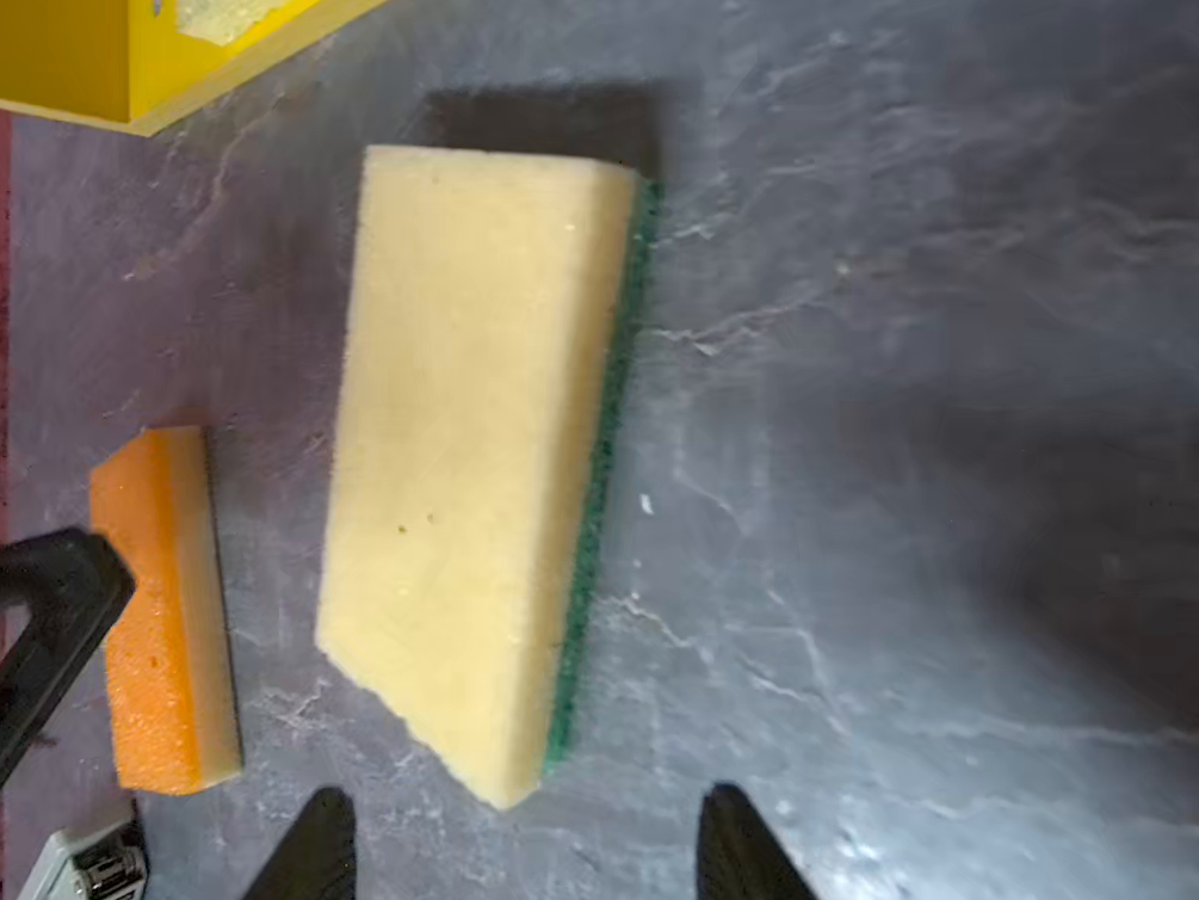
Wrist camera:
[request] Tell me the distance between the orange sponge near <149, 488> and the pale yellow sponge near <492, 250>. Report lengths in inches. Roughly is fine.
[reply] 8 inches.
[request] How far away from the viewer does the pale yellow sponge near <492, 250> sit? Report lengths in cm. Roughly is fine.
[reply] 15 centimeters.
